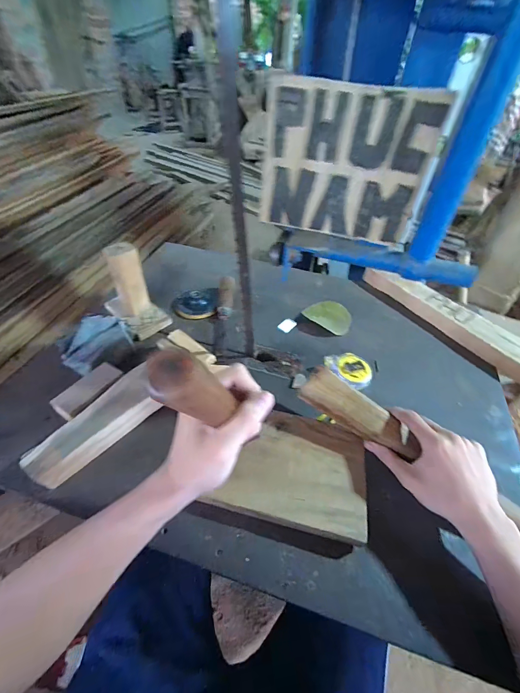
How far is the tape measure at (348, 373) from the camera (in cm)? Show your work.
Opposite edges: (326, 356), (367, 386)
Real span ≈ 8.9 cm
Apparent span = √((367 − 326)² + (386 − 356)²) = 51 px
Focal length ≈ 310 px
Depth = focal length × real span / apparent span = 310 × 8.9 / 51 = 54.1 cm
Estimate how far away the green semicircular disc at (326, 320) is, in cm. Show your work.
Opposite edges: (305, 308), (347, 332)
Real span ≈ 10.2 cm
Apparent span = √((347 − 305)² + (332 − 308)²) = 48 px
Depth = focal length × real span / apparent span = 310 × 10.2 / 48 = 65.9 cm
